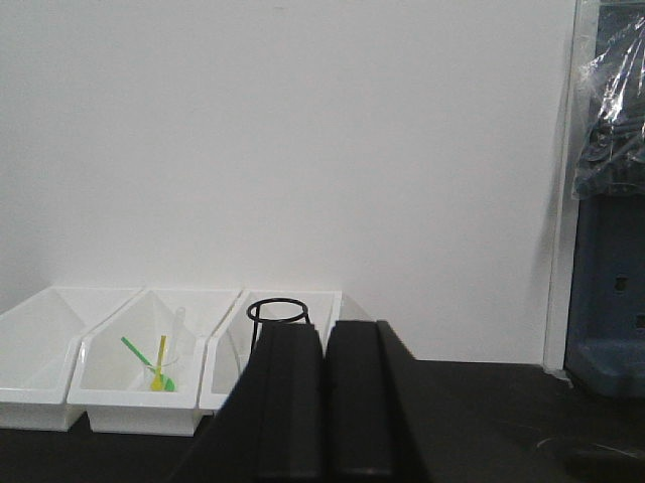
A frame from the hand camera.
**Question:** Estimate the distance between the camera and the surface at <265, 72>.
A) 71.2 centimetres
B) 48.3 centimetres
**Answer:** A

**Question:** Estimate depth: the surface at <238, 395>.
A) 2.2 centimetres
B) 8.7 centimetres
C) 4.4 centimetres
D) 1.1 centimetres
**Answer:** B

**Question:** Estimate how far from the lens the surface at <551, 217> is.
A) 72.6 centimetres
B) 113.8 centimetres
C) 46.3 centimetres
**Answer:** A

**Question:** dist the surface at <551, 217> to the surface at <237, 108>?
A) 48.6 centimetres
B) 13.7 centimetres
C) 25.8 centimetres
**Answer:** A

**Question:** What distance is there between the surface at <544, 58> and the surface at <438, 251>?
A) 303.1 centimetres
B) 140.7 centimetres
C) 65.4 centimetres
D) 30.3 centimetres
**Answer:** D

